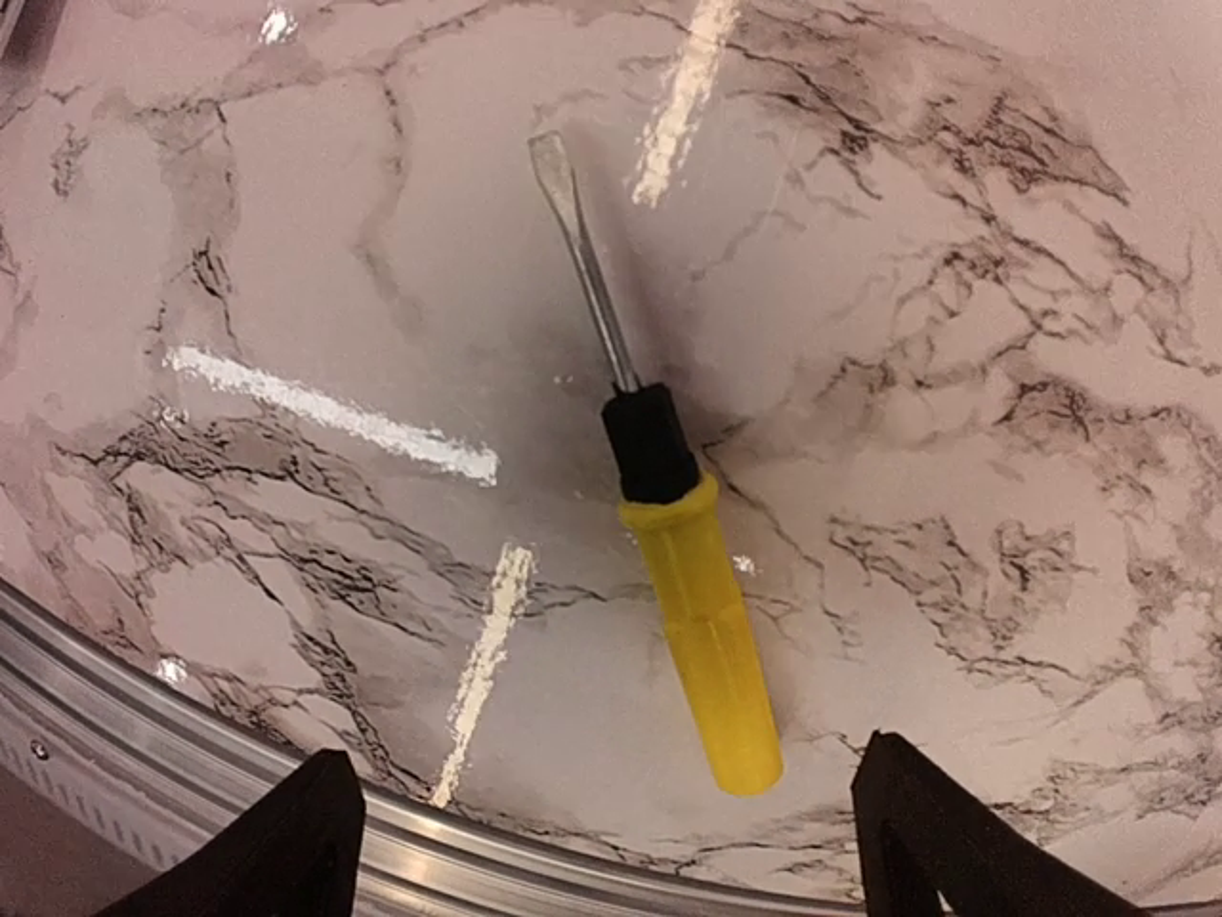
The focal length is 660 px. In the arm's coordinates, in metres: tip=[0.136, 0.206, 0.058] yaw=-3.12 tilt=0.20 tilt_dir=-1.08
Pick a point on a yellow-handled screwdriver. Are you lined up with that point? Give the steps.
Yellow-handled screwdriver: at (673, 556)
Spot straight below the gripper: (627, 621)
Offset right in the image: about 0.010 m
Offset up in the image: about 0.025 m
Image right, in the arm's axes = (cos(yaw), sin(yaw)) = (cos(-3.12), sin(-3.12)) = (-1.000, -0.022)
Image up, in the arm's axes = (-sin(yaw), cos(yaw)) = (0.022, -1.000)
Move = offset right * image right + offset up * image up = 0.010 * (-1.000, -0.022) + 0.025 * (0.022, -1.000) = (-0.009, -0.025) m
Goal = tip + move = (0.136, 0.206) + (-0.009, -0.025) = (0.127, 0.181) m
Length of the move = sqrt((-0.009)^2 + (-0.025)^2) = 0.027 m
Lined up (within 0.02 m)? 0.027 >= 0.02, so no
